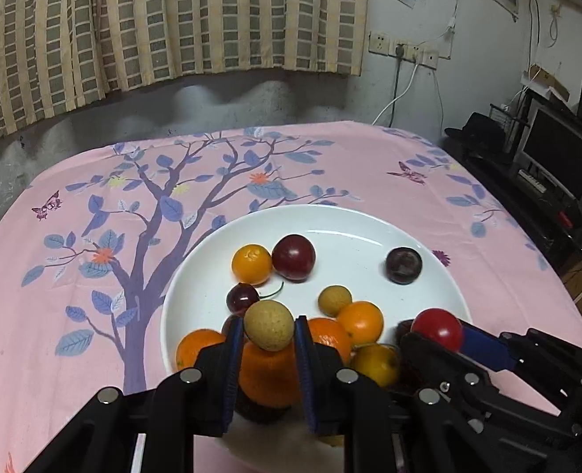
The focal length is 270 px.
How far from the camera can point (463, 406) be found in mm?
73

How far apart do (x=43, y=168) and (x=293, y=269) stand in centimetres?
112.6

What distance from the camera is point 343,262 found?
268 millimetres

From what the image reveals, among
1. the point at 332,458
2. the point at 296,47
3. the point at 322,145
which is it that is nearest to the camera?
the point at 332,458

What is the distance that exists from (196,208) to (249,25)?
2.202 ft

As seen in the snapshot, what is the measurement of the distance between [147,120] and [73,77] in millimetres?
324

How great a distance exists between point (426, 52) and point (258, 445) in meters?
1.265

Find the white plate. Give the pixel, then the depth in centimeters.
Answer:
(360, 219), 28.6 centimeters

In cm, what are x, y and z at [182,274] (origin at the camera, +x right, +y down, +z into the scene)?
(-9.0, 3.0, 21.1)

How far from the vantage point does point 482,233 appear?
0.327 m

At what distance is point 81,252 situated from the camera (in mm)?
253

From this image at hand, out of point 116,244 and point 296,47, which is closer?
point 116,244

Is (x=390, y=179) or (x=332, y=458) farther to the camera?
(x=390, y=179)

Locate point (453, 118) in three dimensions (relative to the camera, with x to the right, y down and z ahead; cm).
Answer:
(76.2, -56.0, 101.6)

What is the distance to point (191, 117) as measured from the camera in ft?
2.705

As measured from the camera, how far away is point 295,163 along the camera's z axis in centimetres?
41.3

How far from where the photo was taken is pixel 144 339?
0.191 m

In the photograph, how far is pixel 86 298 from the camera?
212mm

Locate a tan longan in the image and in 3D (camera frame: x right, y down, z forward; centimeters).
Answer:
[269, 325], at (-0.9, 3.9, 11.4)
